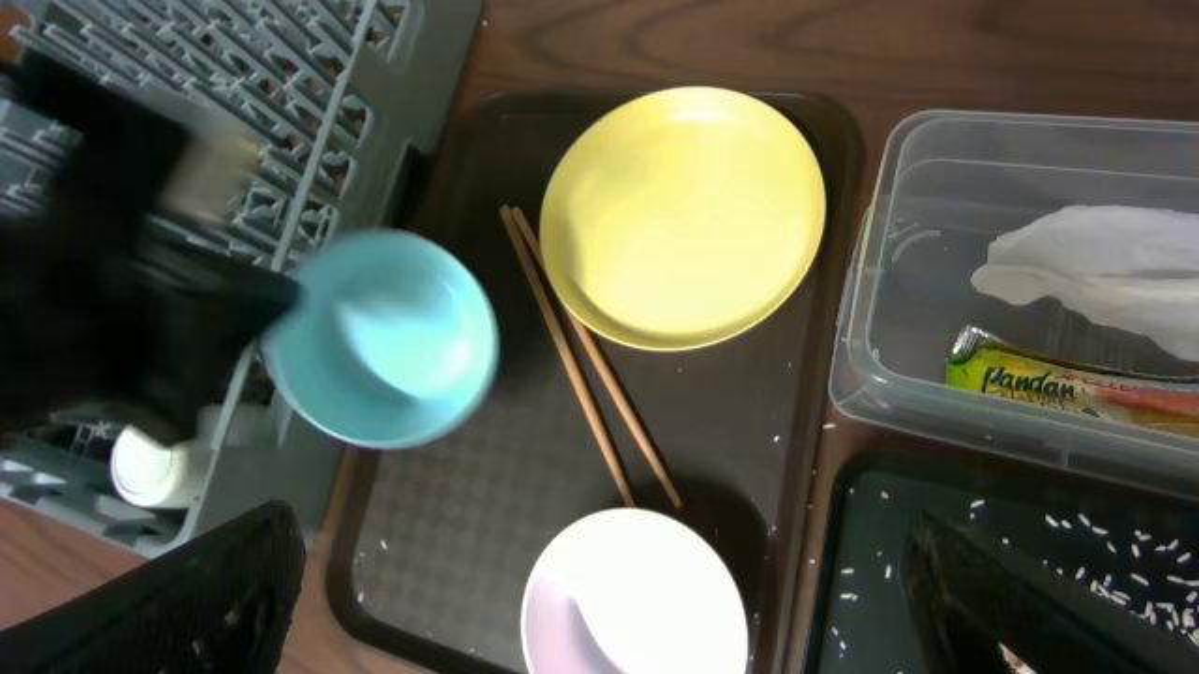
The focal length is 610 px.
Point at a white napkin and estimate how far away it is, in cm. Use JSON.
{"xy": [1096, 253], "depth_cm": 30.0}
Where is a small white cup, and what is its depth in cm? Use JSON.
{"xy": [145, 467], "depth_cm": 36.8}
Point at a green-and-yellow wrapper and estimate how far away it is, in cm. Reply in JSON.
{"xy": [1070, 375], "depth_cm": 30.8}
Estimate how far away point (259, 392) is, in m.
0.393
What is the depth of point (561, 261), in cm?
41.9
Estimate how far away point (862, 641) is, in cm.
31.5
